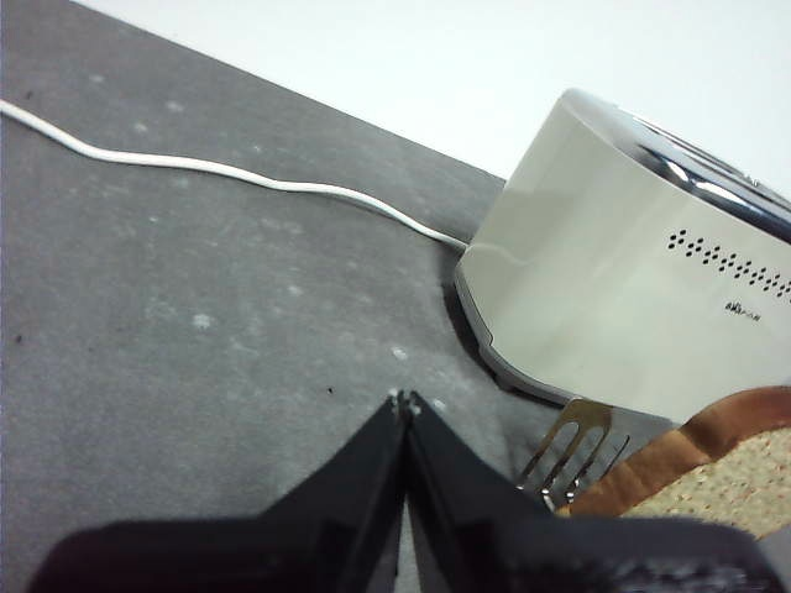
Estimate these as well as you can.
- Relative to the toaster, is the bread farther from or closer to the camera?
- closer
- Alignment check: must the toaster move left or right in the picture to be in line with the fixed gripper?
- left
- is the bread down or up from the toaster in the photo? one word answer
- down
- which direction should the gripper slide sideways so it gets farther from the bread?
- left
